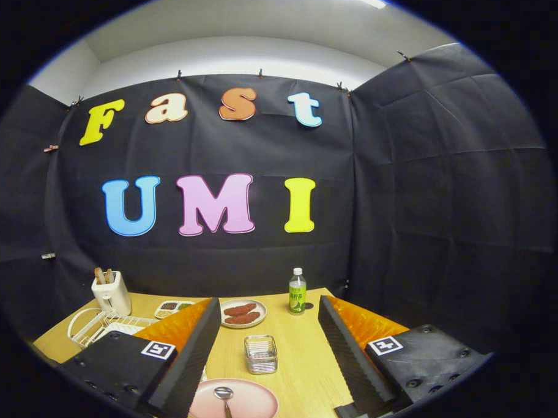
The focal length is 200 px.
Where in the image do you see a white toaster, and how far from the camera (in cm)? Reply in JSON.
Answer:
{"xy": [112, 292], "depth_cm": 45.7}

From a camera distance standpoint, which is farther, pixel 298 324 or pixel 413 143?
pixel 413 143

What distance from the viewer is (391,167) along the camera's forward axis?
848 mm

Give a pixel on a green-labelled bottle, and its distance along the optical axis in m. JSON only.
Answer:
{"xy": [297, 292], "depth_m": 0.619}

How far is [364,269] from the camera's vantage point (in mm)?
987

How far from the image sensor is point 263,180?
3.001 feet

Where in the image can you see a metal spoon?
(225, 395)

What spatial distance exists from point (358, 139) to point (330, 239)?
0.686 meters

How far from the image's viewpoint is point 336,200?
3.395 feet

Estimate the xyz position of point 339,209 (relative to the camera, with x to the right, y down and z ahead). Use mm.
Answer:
(326, -1, 1040)

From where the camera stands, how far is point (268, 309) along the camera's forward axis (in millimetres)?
684

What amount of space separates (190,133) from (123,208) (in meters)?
0.512

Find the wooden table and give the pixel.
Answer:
[302, 370]

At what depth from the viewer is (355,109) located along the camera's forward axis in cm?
105.0

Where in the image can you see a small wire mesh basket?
[260,354]

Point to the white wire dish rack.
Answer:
(95,326)

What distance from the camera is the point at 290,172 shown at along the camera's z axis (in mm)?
959

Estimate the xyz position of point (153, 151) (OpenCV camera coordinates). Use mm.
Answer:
(-576, -320, 766)

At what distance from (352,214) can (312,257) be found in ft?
1.180

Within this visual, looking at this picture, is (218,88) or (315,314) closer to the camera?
(315,314)

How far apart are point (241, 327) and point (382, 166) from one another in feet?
3.356

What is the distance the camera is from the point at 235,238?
0.862 m
